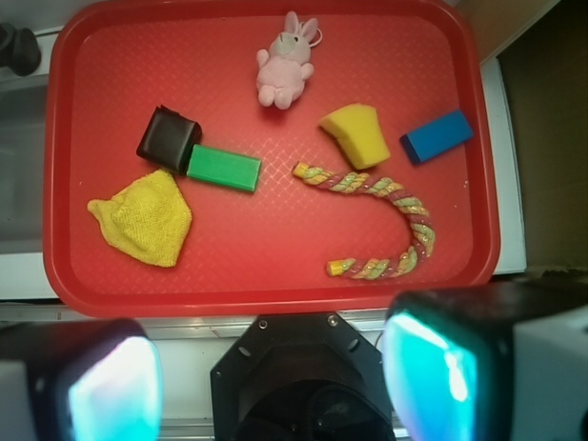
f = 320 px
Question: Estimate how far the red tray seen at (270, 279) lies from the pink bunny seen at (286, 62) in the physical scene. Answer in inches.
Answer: 7.3 inches

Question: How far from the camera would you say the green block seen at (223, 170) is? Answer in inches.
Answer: 10.5 inches

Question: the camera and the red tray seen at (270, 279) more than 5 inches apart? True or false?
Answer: true

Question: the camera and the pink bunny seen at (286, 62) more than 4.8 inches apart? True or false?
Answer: true

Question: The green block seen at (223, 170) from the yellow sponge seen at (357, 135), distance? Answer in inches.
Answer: 4.6 inches

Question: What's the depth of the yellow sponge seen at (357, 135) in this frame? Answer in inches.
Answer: 10.4 inches

